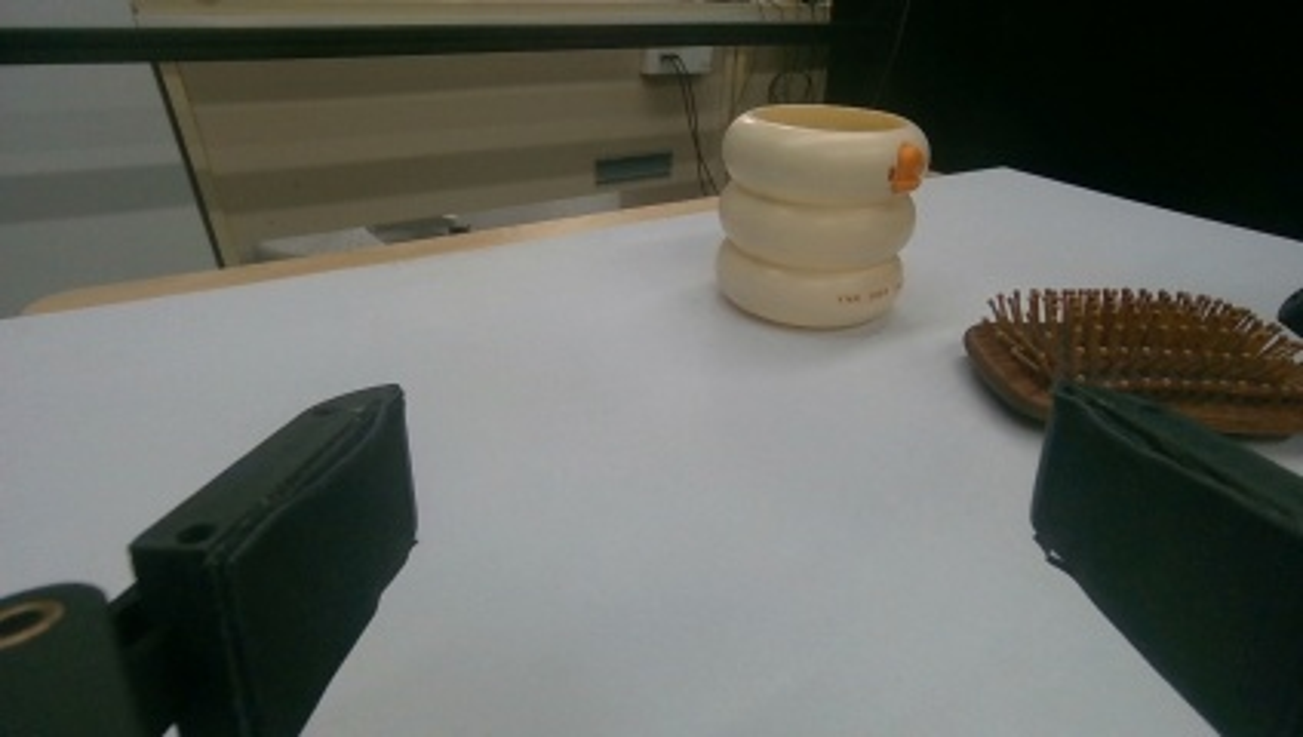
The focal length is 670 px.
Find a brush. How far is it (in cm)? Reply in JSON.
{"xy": [1135, 348], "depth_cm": 27.9}
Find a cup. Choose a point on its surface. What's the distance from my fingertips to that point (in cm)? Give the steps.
Where the fingertips would meet: pixel (709, 412), depth ≈ 11.4 cm
Cup: pixel (815, 216), depth ≈ 31.8 cm
Forward = object depth − fingertip depth = 31.8 − 11.4 = 20.4 cm
Right of the fingertips ≈ 6.8 cm
Down from the fingertips ≈ -8.0 cm
Distance = √(forward² + right² + down²) = √(20.4² + 6.8² + (-8.0)²) = 22.9 cm
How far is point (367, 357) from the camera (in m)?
0.316
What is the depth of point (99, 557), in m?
0.204
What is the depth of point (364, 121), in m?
1.307
